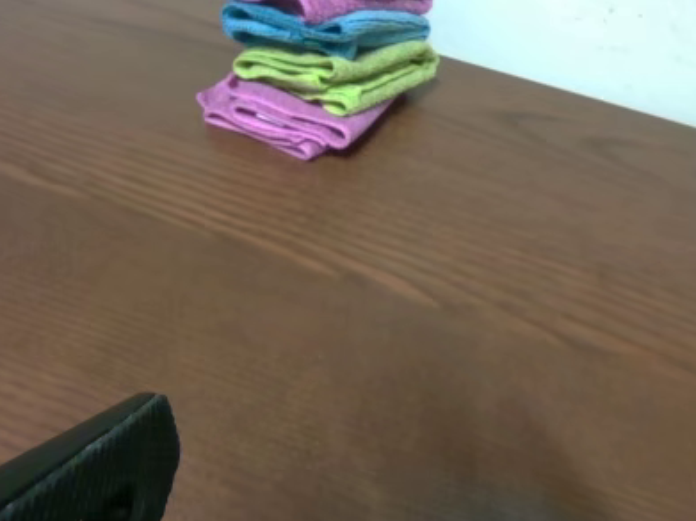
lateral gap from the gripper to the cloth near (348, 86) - left: 6.6 centimetres
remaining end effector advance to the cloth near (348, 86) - 35.4 centimetres
